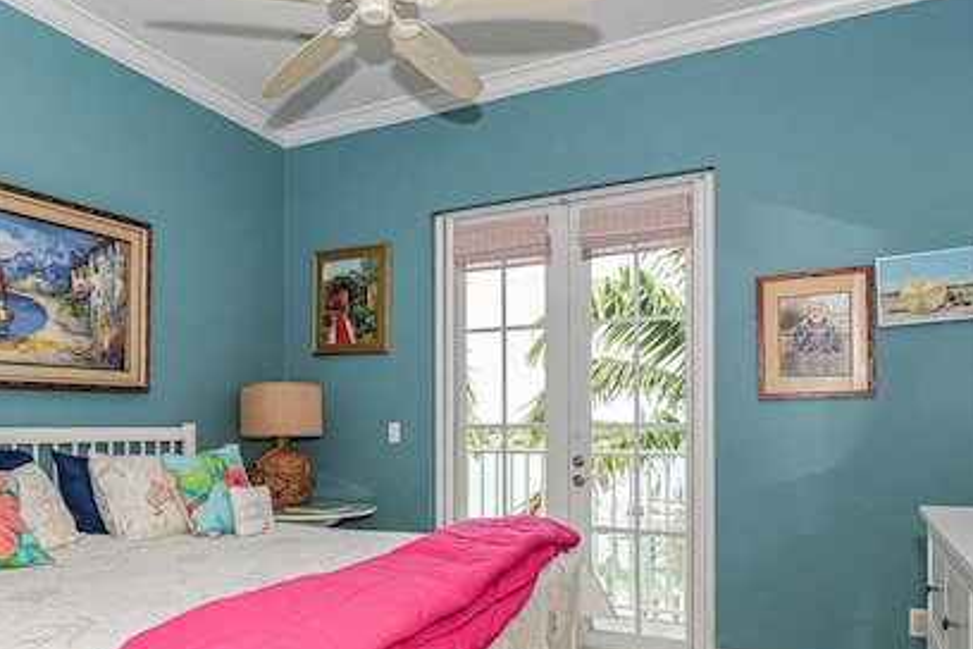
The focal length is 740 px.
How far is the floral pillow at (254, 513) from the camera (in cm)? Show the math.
Opposite edges: (251, 484), (251, 536)
Real size ≈ 20.9 cm
Size in pixels = 536 - 484 = 52 px
Depth = focal length · real size / size in pixels = 740 · 20.9 / 52 = 297.4 cm
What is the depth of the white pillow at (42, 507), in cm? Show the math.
Opposite edges: (21, 465), (63, 548)
Real size ≈ 32.1 cm
Size in pixels = √((63 - 21)² + (548 - 465)²) = 93 px
Depth = focal length · real size / size in pixels = 740 · 32.1 / 93 = 255.4 cm
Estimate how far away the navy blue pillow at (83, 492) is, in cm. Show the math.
Opposite edges: (67, 452), (89, 534)
Real size ≈ 33.4 cm
Size in pixels = √((89 - 67)² + (534 - 452)²) = 85 px
Depth = focal length · real size / size in pixels = 740 · 33.4 / 85 = 290.8 cm
